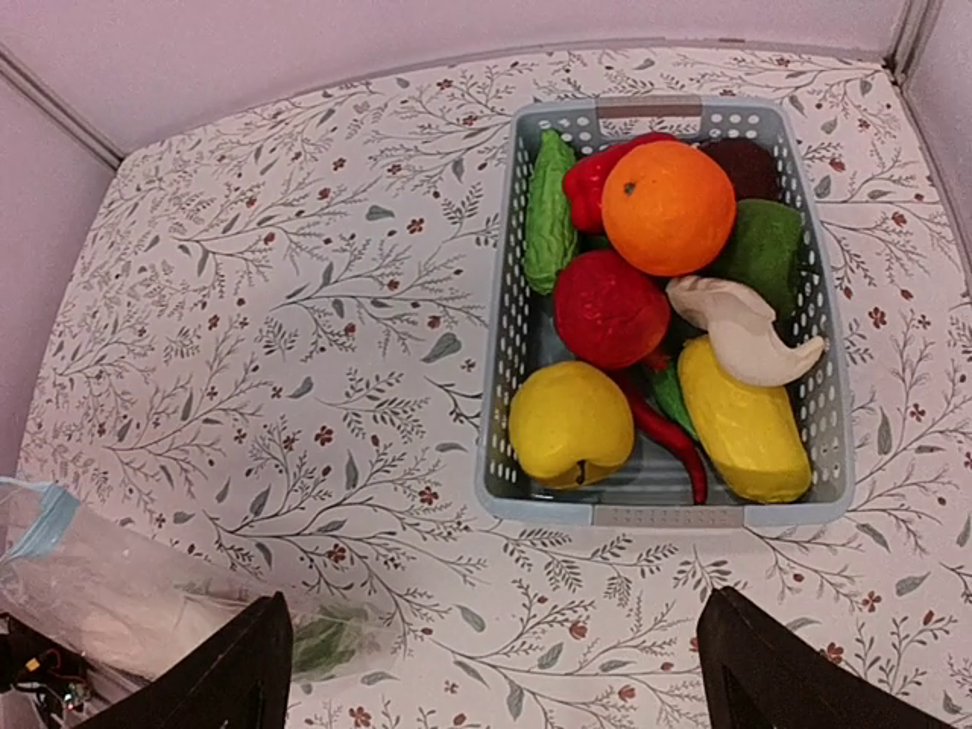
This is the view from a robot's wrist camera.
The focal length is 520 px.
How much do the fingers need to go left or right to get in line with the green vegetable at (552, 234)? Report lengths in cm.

Approximately 4.3 centimetres right.

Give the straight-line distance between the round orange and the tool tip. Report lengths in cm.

It measures 22.0 centimetres.

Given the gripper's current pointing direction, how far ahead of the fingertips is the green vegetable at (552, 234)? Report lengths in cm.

Roughly 28.2 centimetres.

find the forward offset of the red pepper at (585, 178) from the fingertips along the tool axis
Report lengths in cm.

Roughly 27.0 centimetres.

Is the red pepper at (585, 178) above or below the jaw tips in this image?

In the image, the red pepper at (585, 178) is above the jaw tips.

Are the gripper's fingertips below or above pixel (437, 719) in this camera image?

The gripper's fingertips appear above pixel (437, 719) in the camera image.

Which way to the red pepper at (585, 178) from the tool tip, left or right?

Going by the photo, right.

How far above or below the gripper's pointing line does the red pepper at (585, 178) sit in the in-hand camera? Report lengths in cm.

6.0 centimetres up in the tool frame.

